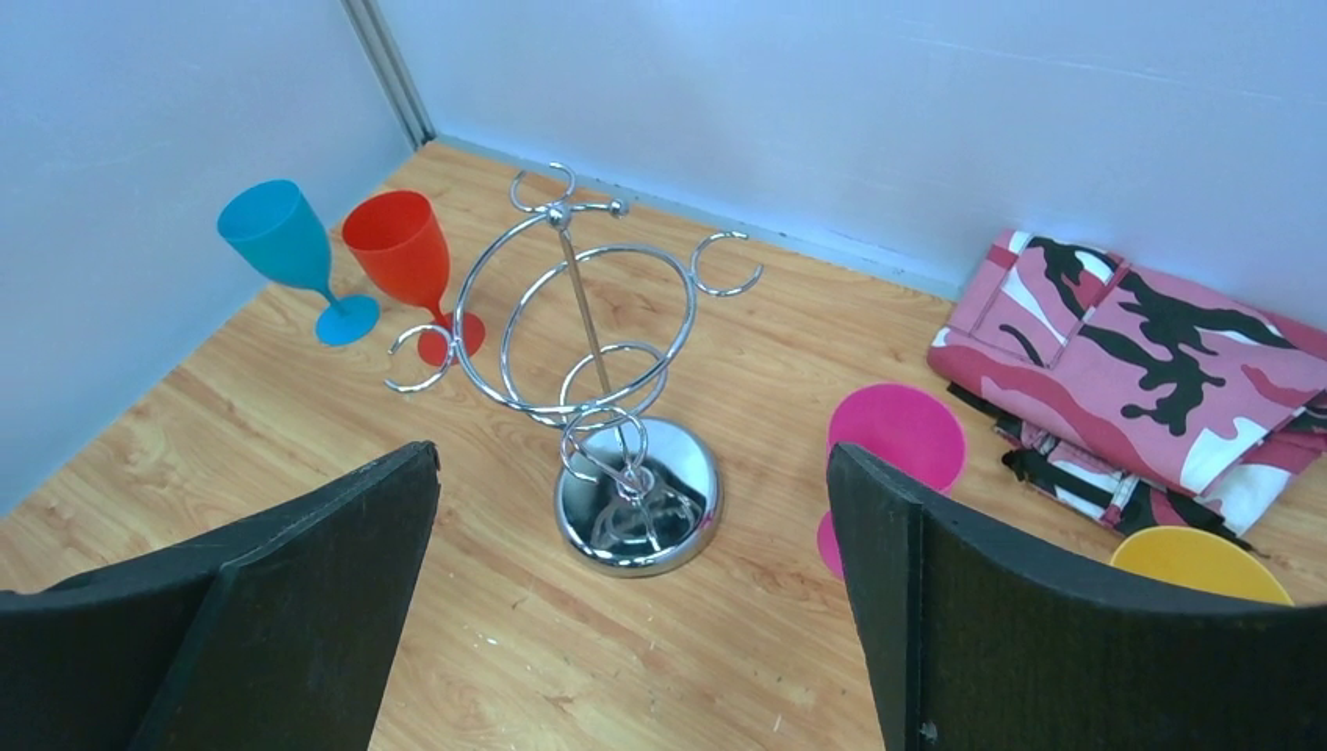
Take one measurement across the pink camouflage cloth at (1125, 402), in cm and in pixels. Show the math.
True span: about 21.5 cm
Opposite edges: (1084, 514), (1174, 275)
Span in the image = sqrt((1174 - 1084)^2 + (514 - 275)^2) = 255 px
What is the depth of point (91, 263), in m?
0.699
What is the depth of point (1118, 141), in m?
0.516
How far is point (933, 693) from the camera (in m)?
0.094
